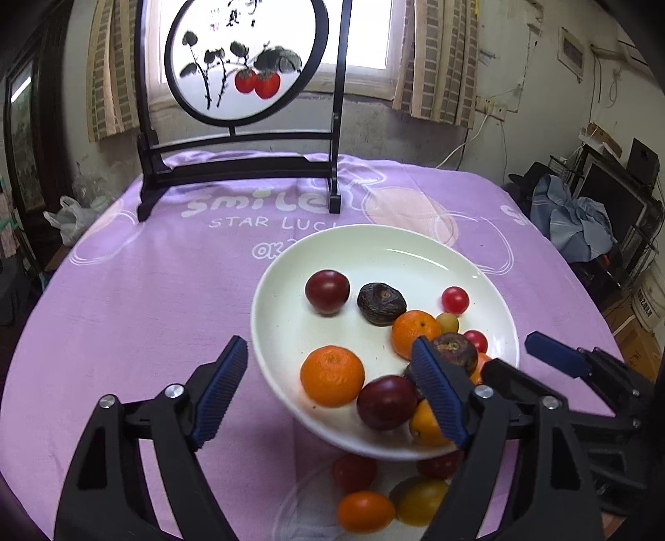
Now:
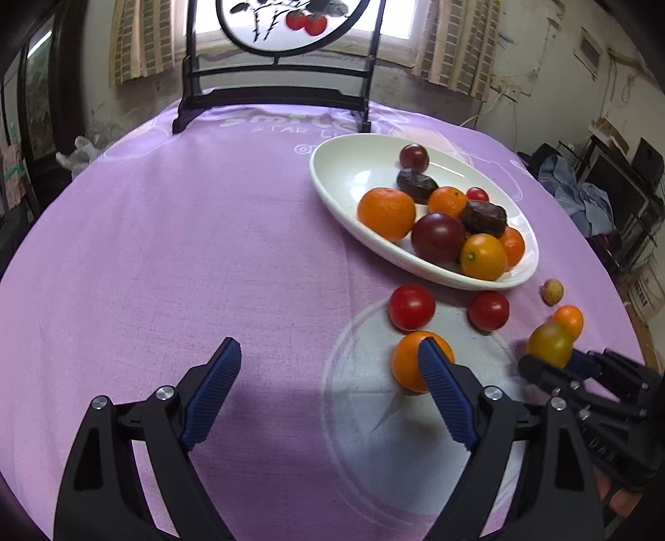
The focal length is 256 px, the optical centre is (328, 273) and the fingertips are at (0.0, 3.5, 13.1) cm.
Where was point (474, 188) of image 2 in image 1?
[452, 288]
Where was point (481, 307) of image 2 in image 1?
[431, 468]
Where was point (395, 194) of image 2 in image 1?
[339, 365]
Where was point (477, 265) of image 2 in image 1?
[423, 440]
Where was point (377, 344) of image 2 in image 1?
[321, 501]
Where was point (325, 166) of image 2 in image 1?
[277, 289]
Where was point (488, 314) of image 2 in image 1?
[440, 470]
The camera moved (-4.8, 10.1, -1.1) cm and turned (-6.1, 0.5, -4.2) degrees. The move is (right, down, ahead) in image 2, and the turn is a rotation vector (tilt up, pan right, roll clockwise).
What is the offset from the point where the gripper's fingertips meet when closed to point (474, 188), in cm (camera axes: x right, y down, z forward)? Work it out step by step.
In image 1: (452, 288)
Lens distortion: too large to triangulate
Depth ≈ 25.6 cm
Right of the camera ≈ 17.3 cm
Down from the camera ≈ -10.2 cm
From the fingertips = (right, down, depth) - fingertips = (17.3, -10.2, 25.6) - (0.0, 3.5, 13.1) = (17.3, -13.7, 12.5) cm
If I closed now, would that point be between the fingertips? no
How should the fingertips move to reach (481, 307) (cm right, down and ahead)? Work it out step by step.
In image 1: (431, 468)
Lens distortion: too large to triangulate
Depth ≈ 15.7 cm
Right of the camera ≈ 10.9 cm
Down from the camera ≈ 2.4 cm
From the fingertips = (right, down, depth) - fingertips = (10.9, 2.4, 15.7) - (0.0, 3.5, 13.1) = (10.9, -1.1, 2.6) cm
If I closed now, would that point be between the fingertips? no
